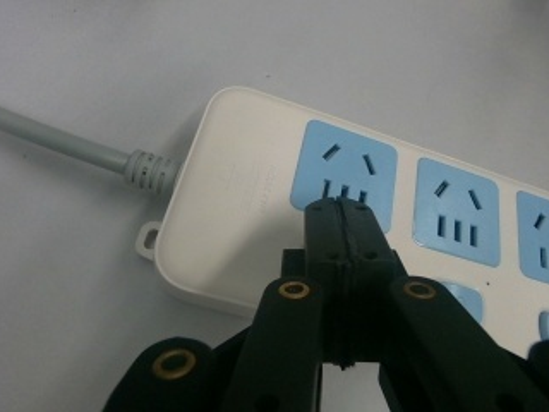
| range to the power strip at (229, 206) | 113 mm. |
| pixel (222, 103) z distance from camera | 125 mm. |
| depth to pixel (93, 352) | 118 mm. |
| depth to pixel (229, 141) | 120 mm. |
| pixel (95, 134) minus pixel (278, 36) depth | -35 mm. |
